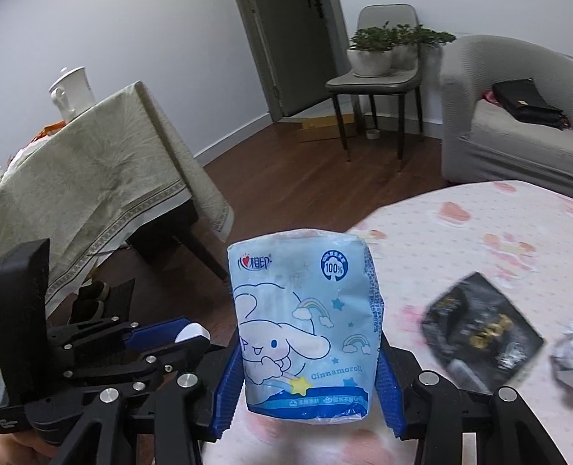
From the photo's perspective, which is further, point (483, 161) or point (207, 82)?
point (207, 82)

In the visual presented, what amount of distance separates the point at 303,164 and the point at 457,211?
4.409 ft

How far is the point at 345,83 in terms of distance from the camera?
3.714ft

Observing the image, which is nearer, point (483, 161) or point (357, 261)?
point (357, 261)

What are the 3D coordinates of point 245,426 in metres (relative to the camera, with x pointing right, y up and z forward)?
(-0.027, -0.117, 0.138)

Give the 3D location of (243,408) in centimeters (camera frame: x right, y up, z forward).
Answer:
(-2.9, -10.9, 14.8)

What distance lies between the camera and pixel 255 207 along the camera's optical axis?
1.311 m

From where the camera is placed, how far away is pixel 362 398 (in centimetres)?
8.5

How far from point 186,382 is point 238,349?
0.028 meters

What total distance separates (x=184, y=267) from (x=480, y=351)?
1134 millimetres

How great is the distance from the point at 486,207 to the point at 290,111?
92.67 inches

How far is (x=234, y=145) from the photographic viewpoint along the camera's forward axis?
6.890 feet

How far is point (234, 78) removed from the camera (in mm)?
1878

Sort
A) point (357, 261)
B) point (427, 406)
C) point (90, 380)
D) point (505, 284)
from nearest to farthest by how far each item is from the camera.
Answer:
point (427, 406) → point (357, 261) → point (90, 380) → point (505, 284)

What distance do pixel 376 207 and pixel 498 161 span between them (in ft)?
1.700

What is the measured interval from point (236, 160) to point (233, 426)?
1.843m

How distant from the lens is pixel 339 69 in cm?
252.9

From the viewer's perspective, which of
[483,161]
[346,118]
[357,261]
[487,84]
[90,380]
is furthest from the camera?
[346,118]

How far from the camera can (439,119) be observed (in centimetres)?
131.5

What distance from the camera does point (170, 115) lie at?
164.0cm

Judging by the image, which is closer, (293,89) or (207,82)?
(207,82)

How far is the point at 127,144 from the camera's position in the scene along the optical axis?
46.7 cm

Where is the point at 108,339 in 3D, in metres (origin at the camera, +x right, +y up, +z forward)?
(-0.139, -0.077, 0.169)
